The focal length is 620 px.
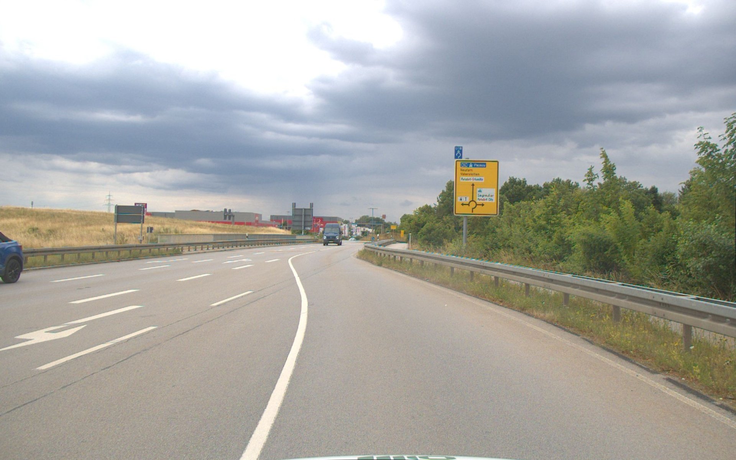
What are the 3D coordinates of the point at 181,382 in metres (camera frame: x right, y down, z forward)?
(-1.96, 1.51, 6.29)

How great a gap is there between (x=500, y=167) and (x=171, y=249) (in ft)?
69.8

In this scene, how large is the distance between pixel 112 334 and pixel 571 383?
6.58 metres

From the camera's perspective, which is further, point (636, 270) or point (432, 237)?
point (432, 237)

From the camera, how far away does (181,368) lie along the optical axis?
699 cm

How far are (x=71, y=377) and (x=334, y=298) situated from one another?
8.11 m

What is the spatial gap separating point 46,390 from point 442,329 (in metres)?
5.78

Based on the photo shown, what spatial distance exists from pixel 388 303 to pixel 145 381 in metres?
7.25

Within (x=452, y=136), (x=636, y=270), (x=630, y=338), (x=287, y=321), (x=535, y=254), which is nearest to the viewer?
(x=630, y=338)

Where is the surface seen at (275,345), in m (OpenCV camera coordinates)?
(-1.33, 1.53, 8.36)

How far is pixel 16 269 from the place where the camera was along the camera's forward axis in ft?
59.5

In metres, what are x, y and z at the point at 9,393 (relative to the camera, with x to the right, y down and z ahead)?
(-3.42, 1.50, 5.81)

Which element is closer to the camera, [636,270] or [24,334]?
[24,334]

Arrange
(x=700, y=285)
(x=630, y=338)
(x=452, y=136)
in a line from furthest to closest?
1. (x=452, y=136)
2. (x=700, y=285)
3. (x=630, y=338)

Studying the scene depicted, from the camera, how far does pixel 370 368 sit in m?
6.87

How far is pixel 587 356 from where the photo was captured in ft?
24.9

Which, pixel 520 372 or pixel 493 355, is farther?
pixel 493 355

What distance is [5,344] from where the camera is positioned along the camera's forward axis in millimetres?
8307

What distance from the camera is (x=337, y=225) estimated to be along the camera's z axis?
76073 mm

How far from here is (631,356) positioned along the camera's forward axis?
7594mm

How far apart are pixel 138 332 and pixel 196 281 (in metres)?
9.99

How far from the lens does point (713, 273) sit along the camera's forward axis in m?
13.2

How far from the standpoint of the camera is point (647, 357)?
7528mm
